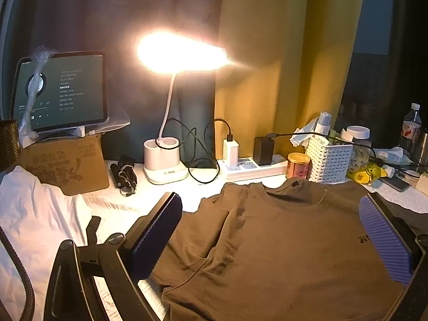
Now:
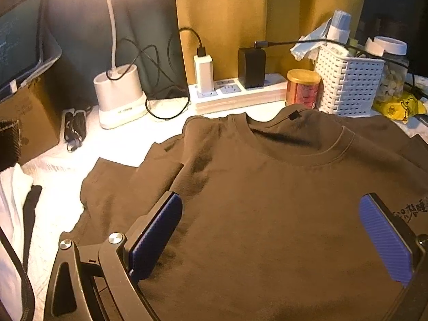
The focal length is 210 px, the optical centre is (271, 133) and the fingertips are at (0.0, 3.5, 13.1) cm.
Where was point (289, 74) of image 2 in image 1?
[289, 156]
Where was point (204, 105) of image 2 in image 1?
[232, 176]
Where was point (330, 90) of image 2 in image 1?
[317, 167]
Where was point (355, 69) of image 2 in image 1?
[333, 152]
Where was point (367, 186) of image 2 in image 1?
[342, 223]
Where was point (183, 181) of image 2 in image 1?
[232, 220]
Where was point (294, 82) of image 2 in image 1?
[292, 162]
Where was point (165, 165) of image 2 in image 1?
[218, 212]
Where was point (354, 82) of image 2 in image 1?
[332, 160]
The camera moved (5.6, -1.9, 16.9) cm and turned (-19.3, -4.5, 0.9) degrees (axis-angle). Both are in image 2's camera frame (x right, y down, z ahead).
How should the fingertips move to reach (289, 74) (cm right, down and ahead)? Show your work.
Match in image 1: (289, 156)
Lens distortion: small
Corrected for the turn = (289, 156) rotated by (19.3, 4.5, -0.9) degrees = (306, 84)
Shift in x = 306 - 289 = 17 px
Pixels from centre = 306 - 271 = 35 px
Depth = (focal length · move right - pixels from centre · move ahead) / shift = (210 · 5.6 - 35 · 16.9) / 17 = (1176 - 591.5) / 17 = 584.5 / 17 = 34.4 cm
Right of the camera ≈ 3.1 cm
Down from the camera ≈ -9.9 cm
Offset = (right, down, depth) - fingertips = (3.1, -9.9, 34.4) - (0.0, 3.5, 13.1) = (3.1, -13.4, 21.3) cm
Between the fingers? no
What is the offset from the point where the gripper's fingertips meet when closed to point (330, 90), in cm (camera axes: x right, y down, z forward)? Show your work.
Match in image 1: (317, 167)
Lens distortion: small
Corrected for the turn = (317, 167) rotated by (19.3, 4.5, -0.9) degrees = (335, 95)
Shift in x = 335 - 330 = 5 px, too small to triangulate
Depth by eye ≈ 32.5 cm
Right of the camera ≈ 9.5 cm
Down from the camera ≈ -6.9 cm
Offset = (right, down, depth) - fingertips = (9.5, -6.9, 32.5) - (0.0, 3.5, 13.1) = (9.5, -10.4, 19.4) cm
Between the fingers? no
